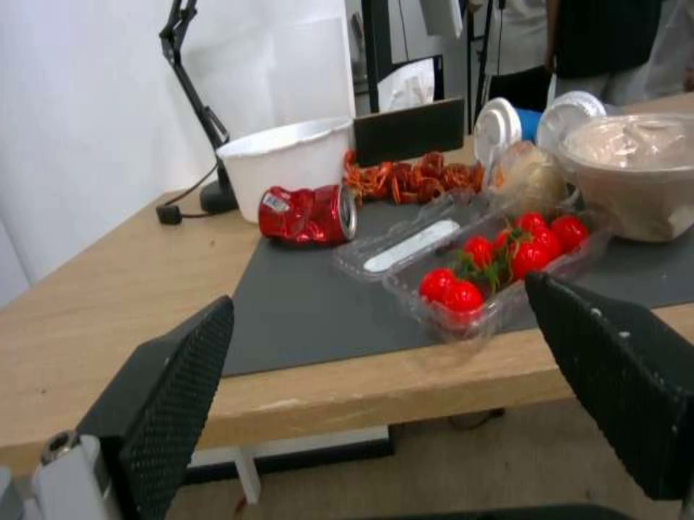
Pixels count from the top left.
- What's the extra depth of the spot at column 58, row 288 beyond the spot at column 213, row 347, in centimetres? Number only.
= 36.8
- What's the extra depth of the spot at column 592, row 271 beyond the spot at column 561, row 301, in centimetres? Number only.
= 19.4
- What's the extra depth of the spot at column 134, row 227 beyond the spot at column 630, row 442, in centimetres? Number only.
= 56.3
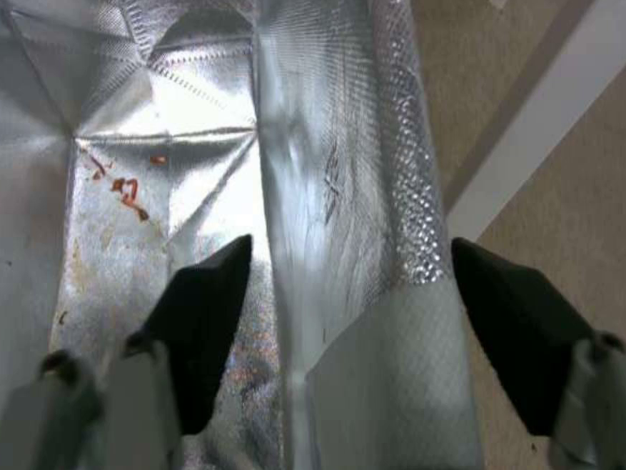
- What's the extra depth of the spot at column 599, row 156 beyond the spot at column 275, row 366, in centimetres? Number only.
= 21.6
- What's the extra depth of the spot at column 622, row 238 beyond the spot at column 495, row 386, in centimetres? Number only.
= 11.4
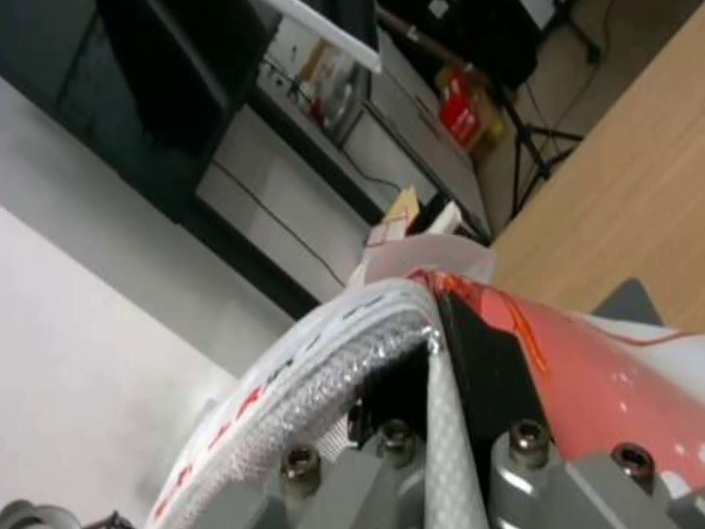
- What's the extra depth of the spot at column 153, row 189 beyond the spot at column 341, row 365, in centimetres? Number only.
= 67.3
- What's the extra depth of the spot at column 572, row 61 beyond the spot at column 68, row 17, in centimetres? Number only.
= 148.4
